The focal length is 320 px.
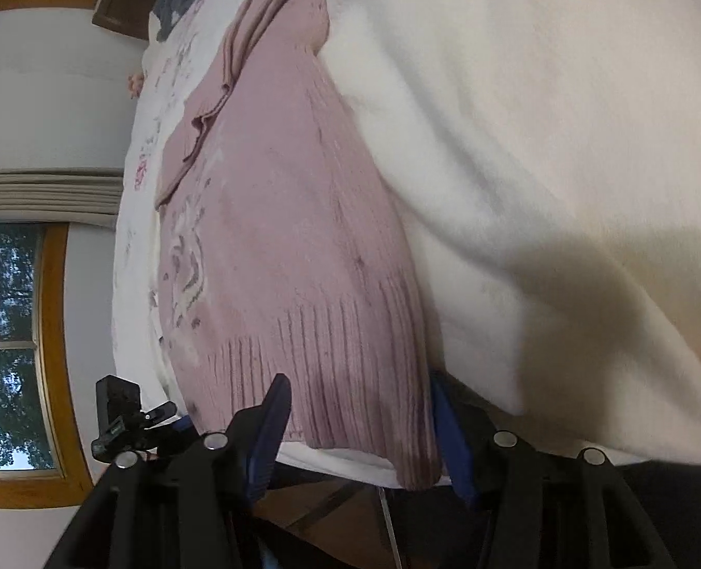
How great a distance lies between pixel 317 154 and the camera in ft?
0.473

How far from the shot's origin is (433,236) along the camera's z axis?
0.109 m

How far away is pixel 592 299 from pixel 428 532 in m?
0.764

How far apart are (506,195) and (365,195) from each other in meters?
0.059

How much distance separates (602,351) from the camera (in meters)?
0.067

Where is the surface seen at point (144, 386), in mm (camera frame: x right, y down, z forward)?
(-464, 223, 578)

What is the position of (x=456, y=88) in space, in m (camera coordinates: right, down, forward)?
(0.036, -0.068, 0.090)

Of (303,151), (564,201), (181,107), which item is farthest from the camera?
(181,107)

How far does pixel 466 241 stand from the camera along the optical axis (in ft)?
0.309

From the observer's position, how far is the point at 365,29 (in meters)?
0.127

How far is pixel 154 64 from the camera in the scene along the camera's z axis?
0.931 meters

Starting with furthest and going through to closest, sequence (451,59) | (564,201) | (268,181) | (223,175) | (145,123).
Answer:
(145,123), (223,175), (268,181), (451,59), (564,201)

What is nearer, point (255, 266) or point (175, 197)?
point (255, 266)

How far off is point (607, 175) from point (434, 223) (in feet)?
0.199

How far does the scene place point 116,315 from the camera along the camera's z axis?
0.790m

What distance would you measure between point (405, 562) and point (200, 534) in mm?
906

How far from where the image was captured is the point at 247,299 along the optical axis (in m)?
0.207

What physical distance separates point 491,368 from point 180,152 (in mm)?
509

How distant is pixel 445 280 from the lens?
0.344 ft

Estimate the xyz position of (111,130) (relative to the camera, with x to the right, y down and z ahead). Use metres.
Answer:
(-1.462, -0.960, 1.354)

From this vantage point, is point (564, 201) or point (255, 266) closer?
point (564, 201)

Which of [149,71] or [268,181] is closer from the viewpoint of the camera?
[268,181]

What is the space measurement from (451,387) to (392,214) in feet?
0.223
